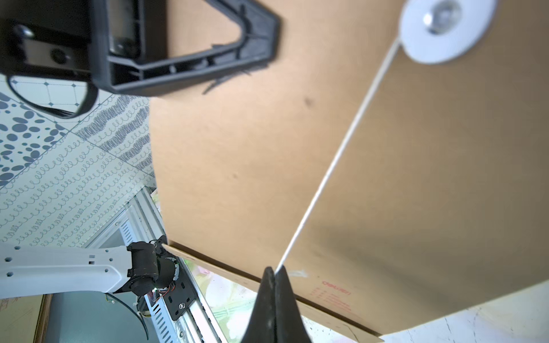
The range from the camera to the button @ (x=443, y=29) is 5.6 centimetres.
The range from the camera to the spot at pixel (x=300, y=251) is 14.2 centimetres.
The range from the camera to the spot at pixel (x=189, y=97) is 9.6 centimetres.
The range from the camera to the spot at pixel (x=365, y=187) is 9.3 centimetres.
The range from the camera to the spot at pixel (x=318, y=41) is 7.1 centimetres.
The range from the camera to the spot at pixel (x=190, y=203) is 14.0 centimetres.
